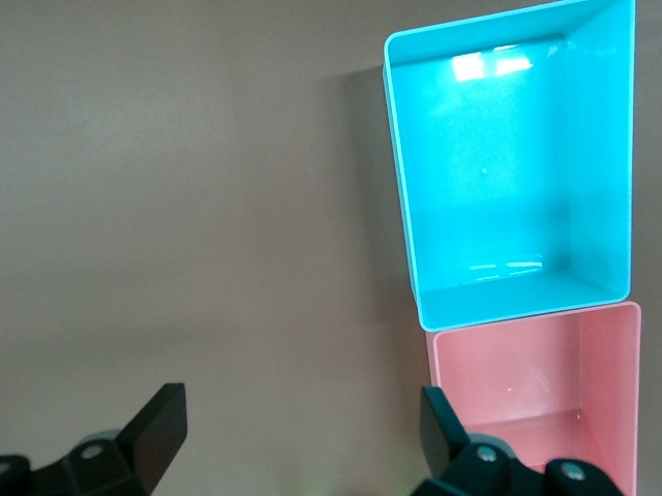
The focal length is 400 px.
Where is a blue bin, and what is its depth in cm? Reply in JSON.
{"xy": [509, 102], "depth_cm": 50.0}
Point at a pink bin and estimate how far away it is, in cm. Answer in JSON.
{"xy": [543, 382], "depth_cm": 59.4}
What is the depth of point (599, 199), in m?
0.47
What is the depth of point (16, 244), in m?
0.54
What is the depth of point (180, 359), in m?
0.59
